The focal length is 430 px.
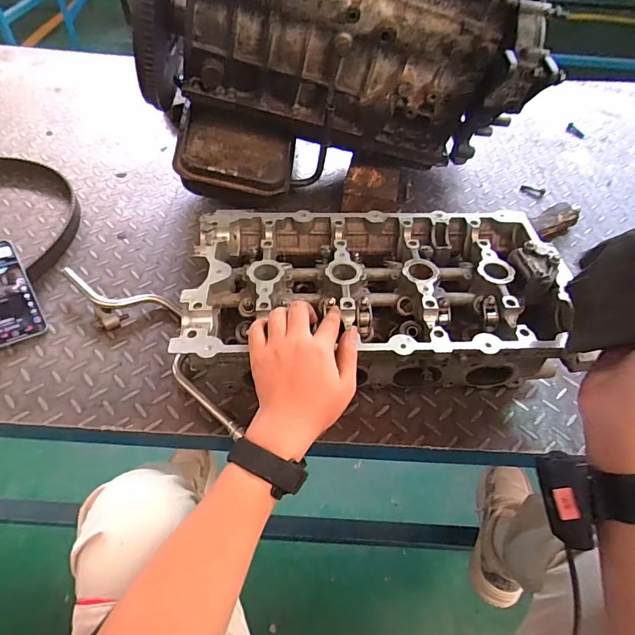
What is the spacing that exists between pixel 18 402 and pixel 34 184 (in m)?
0.458

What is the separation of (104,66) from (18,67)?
0.183 metres

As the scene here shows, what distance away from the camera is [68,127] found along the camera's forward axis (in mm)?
890

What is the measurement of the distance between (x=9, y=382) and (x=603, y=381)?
0.636 m

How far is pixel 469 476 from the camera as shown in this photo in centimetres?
98.4

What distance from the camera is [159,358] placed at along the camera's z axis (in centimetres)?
57.3

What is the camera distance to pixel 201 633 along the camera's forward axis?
0.313m

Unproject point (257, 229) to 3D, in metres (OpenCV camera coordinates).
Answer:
(-0.080, -0.118, 0.577)

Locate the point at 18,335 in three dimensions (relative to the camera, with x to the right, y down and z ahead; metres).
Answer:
(-0.395, 0.024, 0.569)

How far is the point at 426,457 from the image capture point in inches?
20.08

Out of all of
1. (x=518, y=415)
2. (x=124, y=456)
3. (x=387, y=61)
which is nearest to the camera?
(x=518, y=415)

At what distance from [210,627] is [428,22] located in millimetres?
736

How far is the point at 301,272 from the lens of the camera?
1.756 feet

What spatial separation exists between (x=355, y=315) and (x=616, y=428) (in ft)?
0.838

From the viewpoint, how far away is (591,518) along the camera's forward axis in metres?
0.333

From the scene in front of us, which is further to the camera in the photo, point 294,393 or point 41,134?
point 41,134

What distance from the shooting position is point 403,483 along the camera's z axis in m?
1.055

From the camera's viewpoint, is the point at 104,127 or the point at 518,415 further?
the point at 104,127

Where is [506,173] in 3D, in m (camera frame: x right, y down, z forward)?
(0.372, -0.284, 0.852)

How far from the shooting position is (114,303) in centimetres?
61.5

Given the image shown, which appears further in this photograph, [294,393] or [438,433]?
[438,433]

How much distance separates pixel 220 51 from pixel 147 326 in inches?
16.42

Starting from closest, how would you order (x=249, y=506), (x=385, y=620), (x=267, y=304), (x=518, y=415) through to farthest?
(x=249, y=506), (x=267, y=304), (x=518, y=415), (x=385, y=620)
